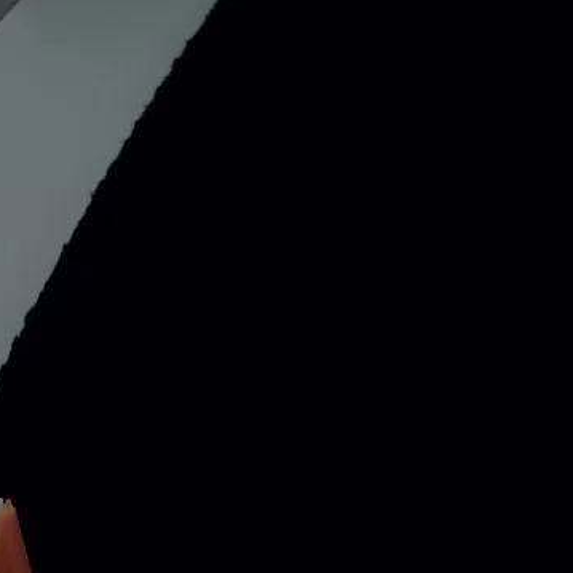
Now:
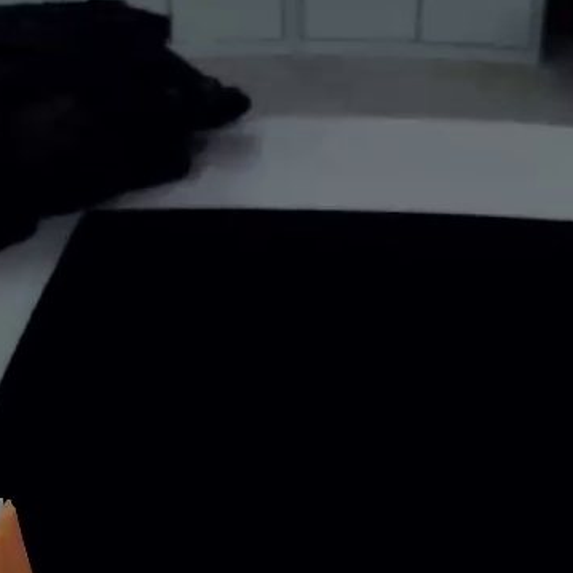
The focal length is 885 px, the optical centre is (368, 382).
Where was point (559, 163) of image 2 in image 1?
out of view
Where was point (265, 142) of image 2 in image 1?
out of view
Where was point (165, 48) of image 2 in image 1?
out of view
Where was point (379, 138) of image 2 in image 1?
out of view
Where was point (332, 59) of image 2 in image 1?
out of view
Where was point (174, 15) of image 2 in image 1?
out of view
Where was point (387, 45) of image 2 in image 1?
out of view
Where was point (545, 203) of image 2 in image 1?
out of view
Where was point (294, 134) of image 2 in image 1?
out of view
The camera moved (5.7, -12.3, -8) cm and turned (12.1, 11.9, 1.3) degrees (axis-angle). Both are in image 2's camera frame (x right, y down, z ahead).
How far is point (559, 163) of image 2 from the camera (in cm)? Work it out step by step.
Match in image 1: out of view, so can't triangulate
Depth by eye ~ 92.6 cm
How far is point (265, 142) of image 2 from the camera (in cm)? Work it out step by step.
Match in image 1: out of view, so can't triangulate
Depth by eye ~ 93.3 cm
